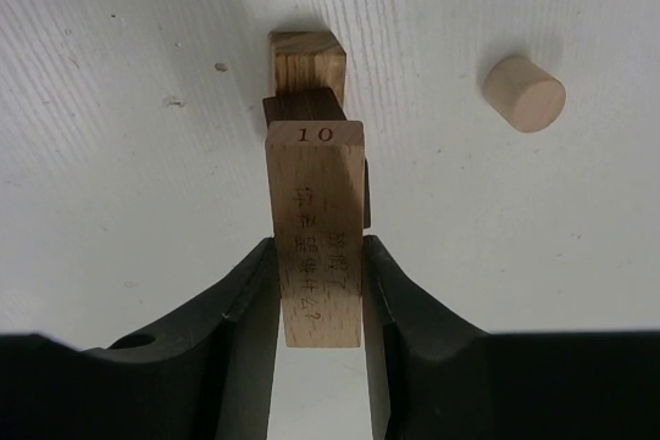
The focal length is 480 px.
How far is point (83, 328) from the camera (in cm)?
29.2
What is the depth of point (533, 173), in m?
0.296
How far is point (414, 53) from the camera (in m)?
0.233
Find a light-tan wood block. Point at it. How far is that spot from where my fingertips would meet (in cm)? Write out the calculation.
Where the fingertips would meet: pixel (322, 247), depth ≈ 14.9 cm
Light-tan wood block: pixel (520, 89), depth ≈ 22.5 cm
Ahead = object depth − fingertip depth = 22.5 − 14.9 = 7.6 cm
Right of the fingertips ≈ 9.0 cm
Down from the fingertips ≈ -6.4 cm
Straight-line distance = √(ahead² + right² + down²) = √(7.6² + 9.0² + (-6.4)²) = 13.4 cm
